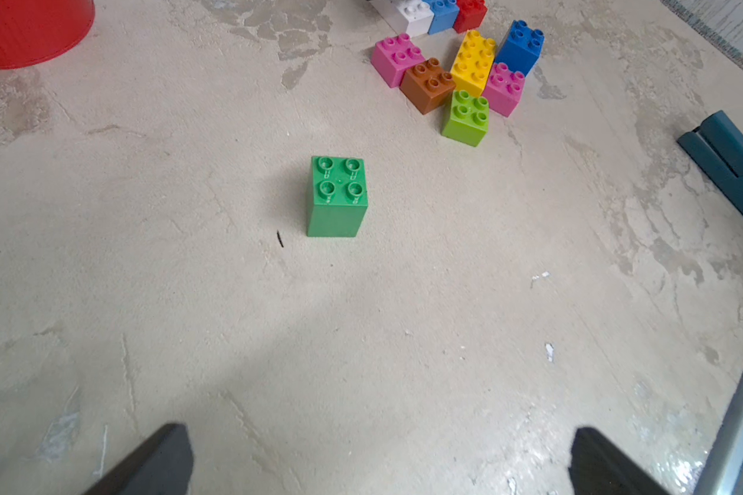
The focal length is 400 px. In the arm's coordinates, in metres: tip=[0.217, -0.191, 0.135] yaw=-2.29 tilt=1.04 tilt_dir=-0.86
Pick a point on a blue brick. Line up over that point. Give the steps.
Blue brick: at (523, 43)
Going straight down, the gripper lands at: (330, 464)
Offset right in the picture ≈ 0.140 m
Offset up in the picture ≈ 0.295 m
Picture right, in the arm's axes = (cos(yaw), sin(yaw)) = (cos(-2.29), sin(-2.29)) = (-0.659, -0.752)
Picture up, in the arm's axes = (-sin(yaw), cos(yaw)) = (0.752, -0.659)
Move = offset right × picture right + offset up × picture up = 0.140 × (-0.659, -0.752) + 0.295 × (0.752, -0.659) = (0.130, -0.300) m
New position = tip + move = (0.217, -0.191) + (0.130, -0.300) = (0.347, -0.491) m
Length of the move = √(0.130² + (-0.300)²) = 0.327 m
Lined up already (within 0.02 m)? 0.327 ≥ 0.02, so no
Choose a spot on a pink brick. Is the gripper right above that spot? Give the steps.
Pink brick: at (397, 56)
Going straight down, the gripper lands at: (330, 464)
Offset right in the picture ≈ 0.030 m
Offset up in the picture ≈ 0.264 m
Picture right, in the arm's axes = (cos(yaw), sin(yaw)) = (cos(-2.29), sin(-2.29)) = (-0.659, -0.752)
Picture up, in the arm's axes = (-sin(yaw), cos(yaw)) = (0.752, -0.659)
Move = offset right × picture right + offset up × picture up = 0.030 × (-0.659, -0.752) + 0.264 × (0.752, -0.659) = (0.179, -0.197) m
New position = tip + move = (0.217, -0.191) + (0.179, -0.197) = (0.396, -0.388) m
Length of the move = √(0.179² + (-0.197)²) = 0.266 m
Lined up (within 0.02 m)? 0.266 ≥ 0.02, so no
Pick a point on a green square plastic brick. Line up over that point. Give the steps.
Green square plastic brick: at (338, 193)
Going straight down, the gripper lands at: (330, 464)
Offset right in the picture ≈ -0.010 m (measured parallel to the ground, though from here the point appears right of the landing spot)
Offset up in the picture ≈ 0.127 m
Picture right, in the arm's axes = (cos(yaw), sin(yaw)) = (cos(-2.29), sin(-2.29)) = (-0.659, -0.752)
Picture up, in the arm's axes = (-sin(yaw), cos(yaw)) = (0.752, -0.659)
Move = offset right × picture right + offset up × picture up = -0.010 × (-0.659, -0.752) + 0.127 × (0.752, -0.659) = (0.102, -0.076) m
New position = tip + move = (0.217, -0.191) + (0.102, -0.076) = (0.319, -0.267) m
Length of the move = √(0.102² + (-0.076)²) = 0.127 m
Lined up already (within 0.02 m)? 0.127 ≥ 0.02, so no
